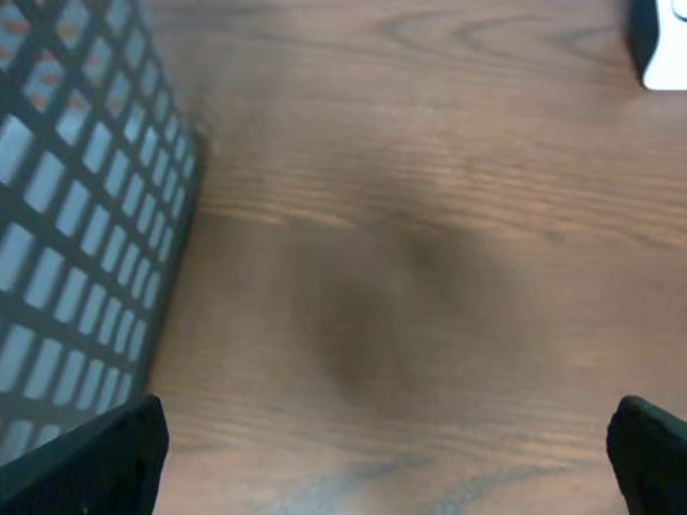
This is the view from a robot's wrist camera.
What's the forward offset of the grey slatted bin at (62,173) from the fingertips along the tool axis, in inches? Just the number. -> 5.4
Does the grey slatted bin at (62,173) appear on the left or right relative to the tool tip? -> left
